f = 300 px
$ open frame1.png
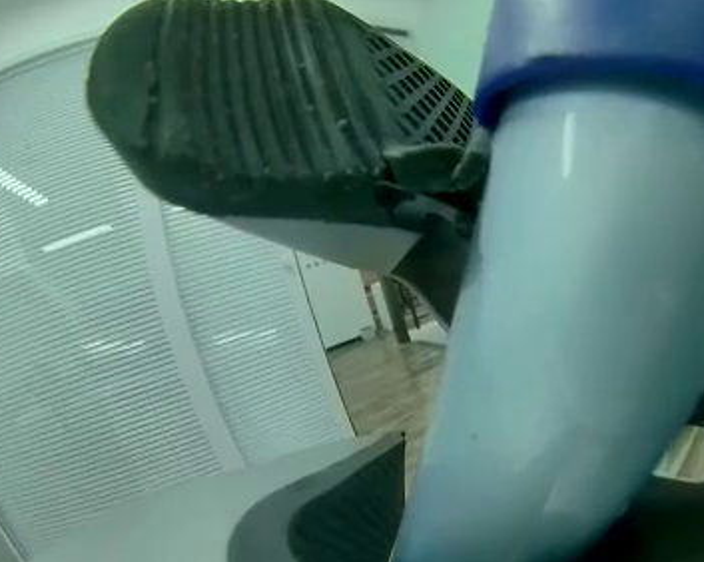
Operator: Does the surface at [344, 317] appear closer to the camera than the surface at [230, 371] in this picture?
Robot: No
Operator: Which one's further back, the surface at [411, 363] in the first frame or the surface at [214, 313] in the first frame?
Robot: The surface at [411, 363] in the first frame
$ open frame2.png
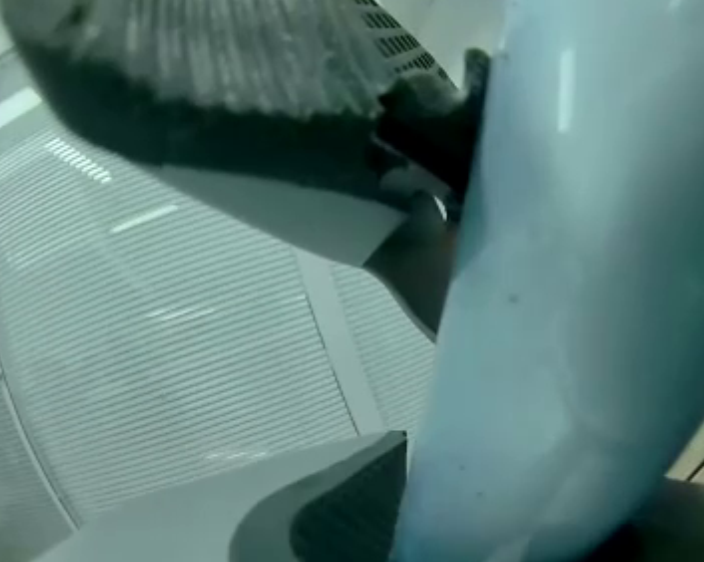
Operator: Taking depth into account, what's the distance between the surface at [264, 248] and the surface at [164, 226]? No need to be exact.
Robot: Roughly 1 ft
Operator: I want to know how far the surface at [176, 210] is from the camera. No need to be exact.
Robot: Roughly 3 ft
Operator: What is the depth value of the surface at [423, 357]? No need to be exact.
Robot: Roughly 3 ft
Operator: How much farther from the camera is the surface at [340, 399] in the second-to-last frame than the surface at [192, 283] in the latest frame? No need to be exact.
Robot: 1 ft
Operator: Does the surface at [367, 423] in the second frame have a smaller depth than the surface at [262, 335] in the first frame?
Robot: Yes
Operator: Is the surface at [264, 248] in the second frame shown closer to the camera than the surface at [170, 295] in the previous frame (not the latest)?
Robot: Yes
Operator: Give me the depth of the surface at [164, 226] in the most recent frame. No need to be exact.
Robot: Roughly 3 ft
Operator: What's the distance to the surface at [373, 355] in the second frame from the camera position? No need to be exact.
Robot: Roughly 3 ft
